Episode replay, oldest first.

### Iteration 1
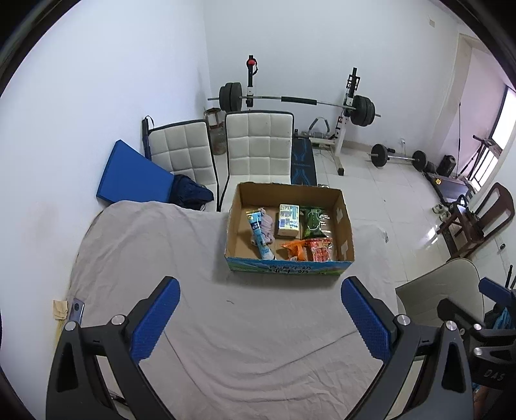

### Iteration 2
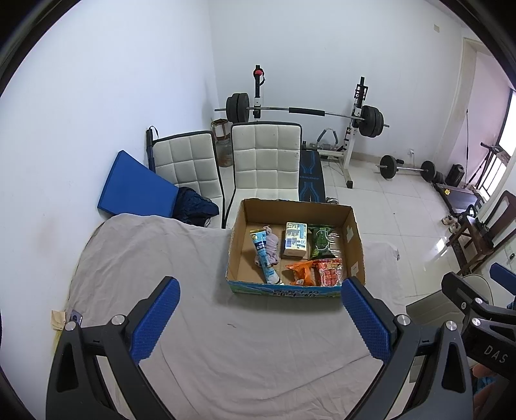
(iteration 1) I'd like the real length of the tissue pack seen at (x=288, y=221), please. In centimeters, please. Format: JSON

{"answer_cm": 9.8}

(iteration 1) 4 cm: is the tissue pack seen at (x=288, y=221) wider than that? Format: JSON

{"answer": true}

